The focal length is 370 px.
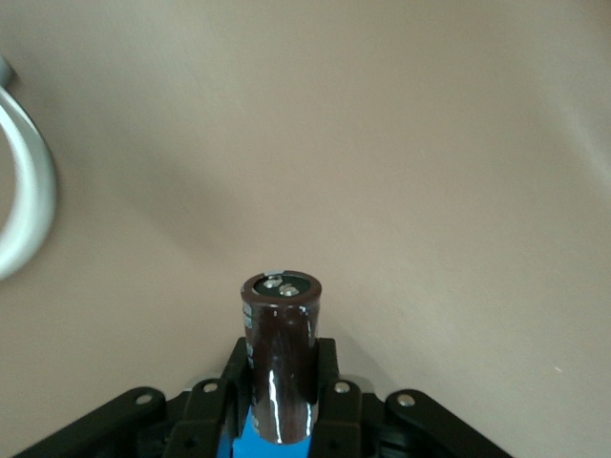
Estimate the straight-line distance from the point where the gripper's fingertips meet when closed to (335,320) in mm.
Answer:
150

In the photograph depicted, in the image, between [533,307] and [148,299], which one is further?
[533,307]

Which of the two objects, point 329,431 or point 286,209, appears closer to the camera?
point 329,431

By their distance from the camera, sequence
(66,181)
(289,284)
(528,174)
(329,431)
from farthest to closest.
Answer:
(528,174) > (66,181) > (289,284) > (329,431)

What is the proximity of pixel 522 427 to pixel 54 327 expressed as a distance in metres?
0.416

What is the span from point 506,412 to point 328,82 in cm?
33.2

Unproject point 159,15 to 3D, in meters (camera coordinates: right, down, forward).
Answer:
(-0.109, -0.160, 0.270)

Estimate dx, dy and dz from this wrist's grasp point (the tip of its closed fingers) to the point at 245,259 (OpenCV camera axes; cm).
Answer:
(-4.0, -4.1, 13.3)

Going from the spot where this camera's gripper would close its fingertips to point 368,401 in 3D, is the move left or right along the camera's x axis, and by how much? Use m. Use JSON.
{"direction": "right", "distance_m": 0.030}

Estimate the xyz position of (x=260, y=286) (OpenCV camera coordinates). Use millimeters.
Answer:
(-18, 20, 140)

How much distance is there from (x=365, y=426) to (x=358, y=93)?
0.817 feet

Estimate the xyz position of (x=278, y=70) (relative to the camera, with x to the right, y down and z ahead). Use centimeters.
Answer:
(-2.3, -12.5, 28.2)

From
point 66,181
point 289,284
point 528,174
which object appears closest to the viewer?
point 289,284

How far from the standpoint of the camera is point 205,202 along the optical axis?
289 mm

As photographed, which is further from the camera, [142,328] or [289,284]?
[142,328]

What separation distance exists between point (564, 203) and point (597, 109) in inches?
3.26

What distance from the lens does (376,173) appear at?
0.982ft

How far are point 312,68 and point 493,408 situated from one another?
33.6 centimetres

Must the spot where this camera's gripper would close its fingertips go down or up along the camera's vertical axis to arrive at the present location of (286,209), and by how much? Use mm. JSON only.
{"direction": "up", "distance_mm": 81}

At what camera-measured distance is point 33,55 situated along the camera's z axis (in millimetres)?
265

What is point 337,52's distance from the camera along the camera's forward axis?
28.5cm

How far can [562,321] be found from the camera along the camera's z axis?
1.089 ft

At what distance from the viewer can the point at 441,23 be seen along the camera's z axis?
290 mm

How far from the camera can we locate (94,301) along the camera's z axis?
0.289 m

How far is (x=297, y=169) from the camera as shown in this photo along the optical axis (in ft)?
0.960

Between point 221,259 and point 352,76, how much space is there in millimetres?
177

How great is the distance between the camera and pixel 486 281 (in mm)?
320
